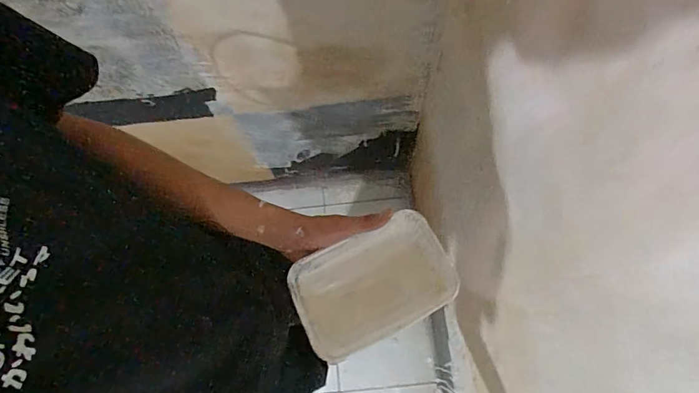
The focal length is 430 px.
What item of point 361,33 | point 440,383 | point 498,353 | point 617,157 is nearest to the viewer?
point 617,157

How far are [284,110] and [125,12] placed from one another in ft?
1.288

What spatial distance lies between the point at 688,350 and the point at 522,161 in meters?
0.250

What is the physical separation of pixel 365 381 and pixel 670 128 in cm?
119.4

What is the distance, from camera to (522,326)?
1.685ft

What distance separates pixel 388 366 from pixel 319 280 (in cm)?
87.8

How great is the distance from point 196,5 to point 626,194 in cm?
66.2

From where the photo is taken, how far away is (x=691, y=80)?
22.3 cm

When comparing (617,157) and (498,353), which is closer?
(617,157)

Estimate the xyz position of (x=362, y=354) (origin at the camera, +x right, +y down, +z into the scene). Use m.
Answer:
(0.039, 0.479, 1.303)

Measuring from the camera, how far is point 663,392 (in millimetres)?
270

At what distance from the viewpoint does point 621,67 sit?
0.276 meters

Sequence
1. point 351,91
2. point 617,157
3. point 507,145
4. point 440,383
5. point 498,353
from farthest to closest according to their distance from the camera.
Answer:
point 440,383 → point 351,91 → point 498,353 → point 507,145 → point 617,157

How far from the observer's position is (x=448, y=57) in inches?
34.16

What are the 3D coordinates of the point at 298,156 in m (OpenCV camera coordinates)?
(-0.148, -0.115, 1.249)

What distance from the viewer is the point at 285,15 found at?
2.351 ft

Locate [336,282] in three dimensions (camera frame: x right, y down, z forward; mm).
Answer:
(-16, 103, 517)

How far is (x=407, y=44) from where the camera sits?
0.821 m

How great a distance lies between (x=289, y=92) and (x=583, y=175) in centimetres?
70.0

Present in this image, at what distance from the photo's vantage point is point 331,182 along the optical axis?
137.9 cm

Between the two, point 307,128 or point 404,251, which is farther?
point 307,128

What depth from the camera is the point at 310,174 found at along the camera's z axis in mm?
1383
